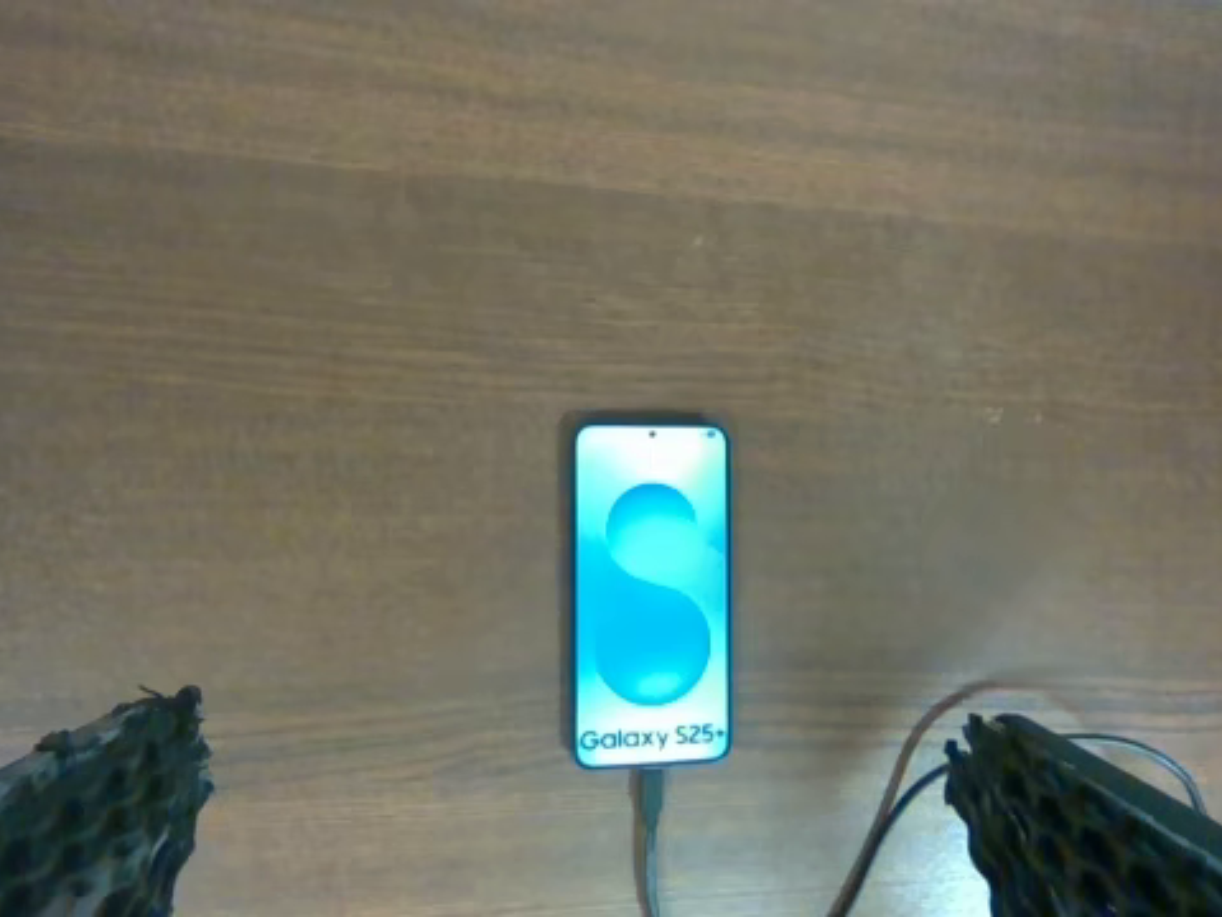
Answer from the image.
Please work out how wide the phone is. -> 7.4 centimeters.
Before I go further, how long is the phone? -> 15.8 centimeters.
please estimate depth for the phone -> 38.8 centimeters.
